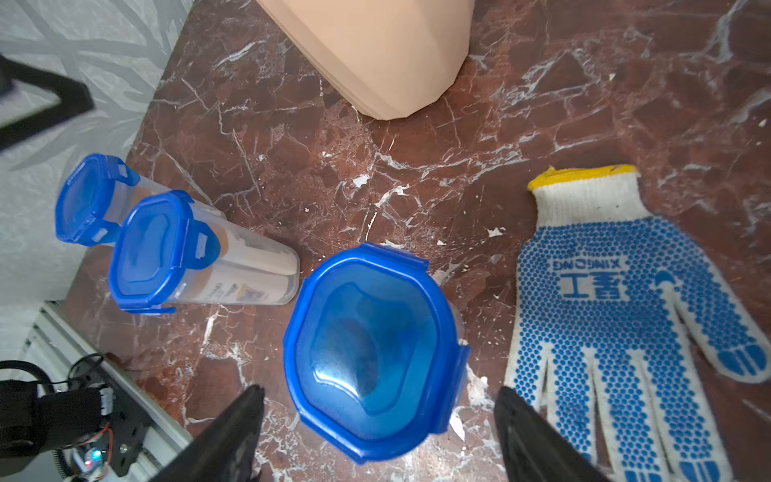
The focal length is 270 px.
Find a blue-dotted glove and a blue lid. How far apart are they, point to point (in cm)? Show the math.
Blue-dotted glove: at (611, 272), depth ≈ 21.2 cm
Blue lid: at (376, 357), depth ≈ 11.9 cm
Gap in the image plane ≈ 18.6 cm
Depth gap = 21.2 − 11.9 = 9.3 cm
Straight-line distance = √(gap in the image plane² + depth gap²) = √(18.6² + 9.3²) = 20.8 cm
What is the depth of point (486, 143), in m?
0.276
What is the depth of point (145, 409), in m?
0.366
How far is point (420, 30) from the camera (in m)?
0.215
